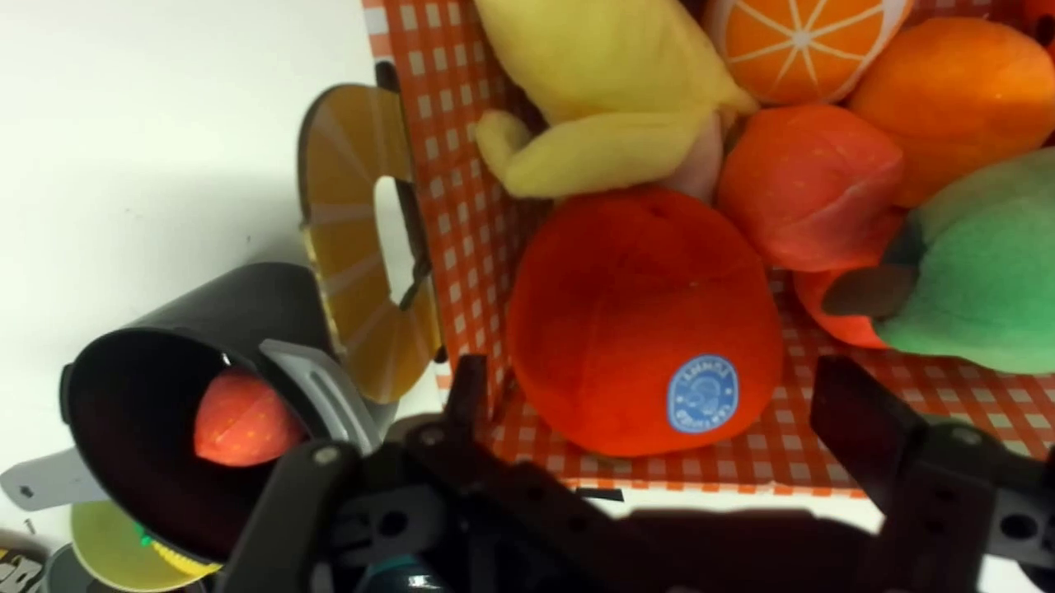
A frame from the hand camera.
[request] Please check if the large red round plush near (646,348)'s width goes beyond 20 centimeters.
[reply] No.
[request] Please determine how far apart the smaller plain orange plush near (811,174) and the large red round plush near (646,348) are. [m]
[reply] The direct distance between the smaller plain orange plush near (811,174) and the large red round plush near (646,348) works out to 0.07 meters.
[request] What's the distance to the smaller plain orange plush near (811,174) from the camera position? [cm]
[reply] Looking through the camera, the smaller plain orange plush near (811,174) is about 17 centimeters away.
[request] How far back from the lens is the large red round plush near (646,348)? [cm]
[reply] The large red round plush near (646,348) appears at a camera distance of 15 centimeters.
